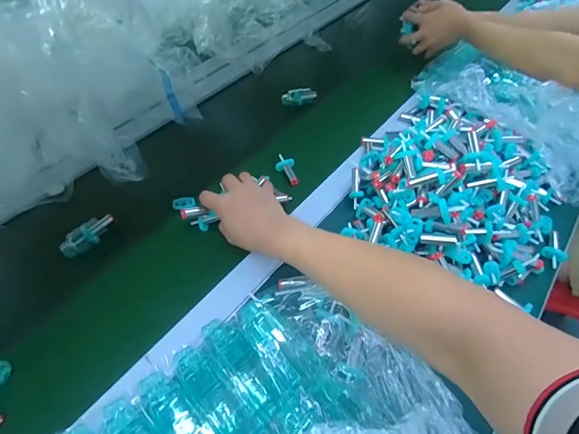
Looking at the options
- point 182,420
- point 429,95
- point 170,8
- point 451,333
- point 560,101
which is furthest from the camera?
point 170,8

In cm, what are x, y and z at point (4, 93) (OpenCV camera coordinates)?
(-38.9, -16.8, 49.6)

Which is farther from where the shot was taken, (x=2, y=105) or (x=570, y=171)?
(x=570, y=171)

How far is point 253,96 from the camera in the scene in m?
0.883

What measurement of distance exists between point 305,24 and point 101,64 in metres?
0.436

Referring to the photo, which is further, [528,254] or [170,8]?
[170,8]

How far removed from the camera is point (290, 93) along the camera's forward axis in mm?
699

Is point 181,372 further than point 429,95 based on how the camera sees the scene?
No

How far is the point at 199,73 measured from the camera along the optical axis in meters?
0.690

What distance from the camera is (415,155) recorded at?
19.50 inches

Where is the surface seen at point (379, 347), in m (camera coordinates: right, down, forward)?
(0.098, 0.142, 0.394)

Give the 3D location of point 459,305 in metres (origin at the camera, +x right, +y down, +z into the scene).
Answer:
(0.126, 0.066, 0.269)

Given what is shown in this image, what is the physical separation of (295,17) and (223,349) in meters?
0.662

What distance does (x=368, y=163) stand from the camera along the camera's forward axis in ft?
1.907

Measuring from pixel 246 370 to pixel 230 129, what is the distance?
629 millimetres

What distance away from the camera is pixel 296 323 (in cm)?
40.5

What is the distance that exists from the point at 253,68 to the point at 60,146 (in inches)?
15.75

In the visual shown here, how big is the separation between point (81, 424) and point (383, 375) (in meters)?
0.305

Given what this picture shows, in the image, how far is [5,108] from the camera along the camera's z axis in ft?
1.621

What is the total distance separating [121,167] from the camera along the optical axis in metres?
0.534

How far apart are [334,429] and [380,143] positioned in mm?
443

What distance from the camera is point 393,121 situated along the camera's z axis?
2.172 feet

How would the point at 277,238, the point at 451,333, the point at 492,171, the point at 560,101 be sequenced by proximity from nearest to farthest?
the point at 451,333
the point at 277,238
the point at 492,171
the point at 560,101
